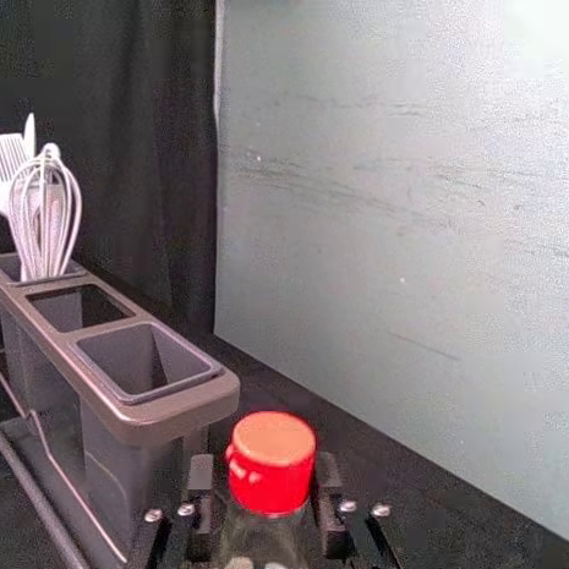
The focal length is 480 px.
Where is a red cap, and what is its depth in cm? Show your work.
Position in the image: (269, 455)
Endpoints: (263, 513), (274, 413)
Apparent size = √((274 - 263)² + (513 - 413)²) = 101 px
Real size ≈ 3.5 cm
Distance from the camera = focal length × real size / apparent size = 480 × 3.5 / 101 = 16.6 cm
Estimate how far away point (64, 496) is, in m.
0.346
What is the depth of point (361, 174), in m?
0.737
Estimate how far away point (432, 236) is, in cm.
67.5
